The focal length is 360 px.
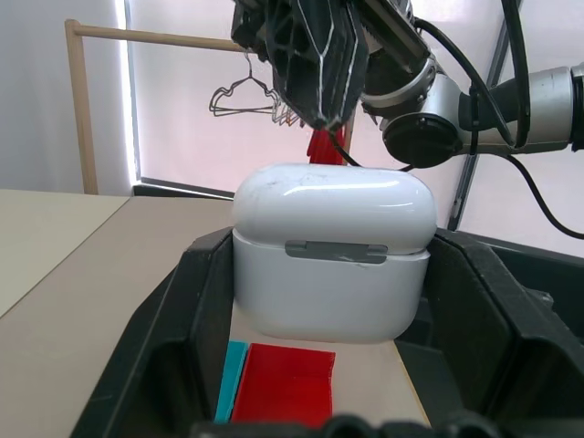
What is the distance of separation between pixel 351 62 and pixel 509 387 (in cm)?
8.0

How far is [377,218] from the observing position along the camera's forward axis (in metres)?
0.08

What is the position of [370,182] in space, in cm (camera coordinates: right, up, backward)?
(1.8, 0.9, -8.4)

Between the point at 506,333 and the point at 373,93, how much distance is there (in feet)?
0.85

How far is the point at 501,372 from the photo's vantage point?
0.206ft

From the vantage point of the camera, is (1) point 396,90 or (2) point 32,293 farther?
(2) point 32,293

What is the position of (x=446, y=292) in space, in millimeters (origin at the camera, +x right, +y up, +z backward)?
(35, -17, -82)

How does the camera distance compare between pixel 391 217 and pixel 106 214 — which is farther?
pixel 106 214

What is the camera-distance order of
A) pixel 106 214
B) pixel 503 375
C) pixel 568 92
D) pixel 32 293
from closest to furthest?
pixel 503 375 < pixel 568 92 < pixel 32 293 < pixel 106 214

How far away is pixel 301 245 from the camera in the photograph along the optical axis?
84 mm

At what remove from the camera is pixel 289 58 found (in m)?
0.09

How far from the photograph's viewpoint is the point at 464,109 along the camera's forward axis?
303 mm

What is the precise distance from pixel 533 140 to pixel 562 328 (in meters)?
0.29

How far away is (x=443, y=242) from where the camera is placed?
3.39 inches

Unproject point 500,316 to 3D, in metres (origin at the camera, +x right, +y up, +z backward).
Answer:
(0.036, -0.017, -0.062)

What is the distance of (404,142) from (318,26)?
253 mm

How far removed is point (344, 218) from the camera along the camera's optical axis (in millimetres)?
80

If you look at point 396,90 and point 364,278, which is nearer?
point 364,278

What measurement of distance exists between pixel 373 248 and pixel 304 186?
0.071 feet

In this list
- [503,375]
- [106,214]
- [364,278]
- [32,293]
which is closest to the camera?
[503,375]

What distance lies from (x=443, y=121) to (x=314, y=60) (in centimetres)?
24.9

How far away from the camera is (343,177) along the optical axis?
0.09 meters

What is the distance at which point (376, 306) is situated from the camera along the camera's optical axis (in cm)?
8.9
